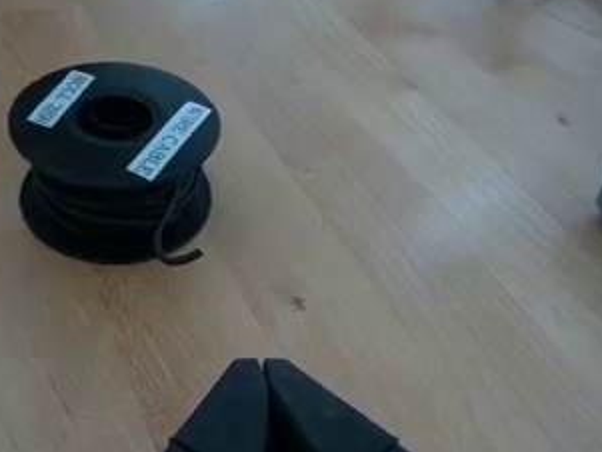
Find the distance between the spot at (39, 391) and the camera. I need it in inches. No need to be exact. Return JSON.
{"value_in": 7}

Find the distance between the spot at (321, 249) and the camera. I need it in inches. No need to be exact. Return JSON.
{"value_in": 9}

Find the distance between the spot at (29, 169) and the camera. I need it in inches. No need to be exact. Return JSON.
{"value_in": 9}

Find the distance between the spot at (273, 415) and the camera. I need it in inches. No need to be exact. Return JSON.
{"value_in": 3}

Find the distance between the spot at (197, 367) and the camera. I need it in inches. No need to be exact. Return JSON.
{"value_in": 7}

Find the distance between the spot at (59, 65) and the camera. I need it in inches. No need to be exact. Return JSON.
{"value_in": 11}

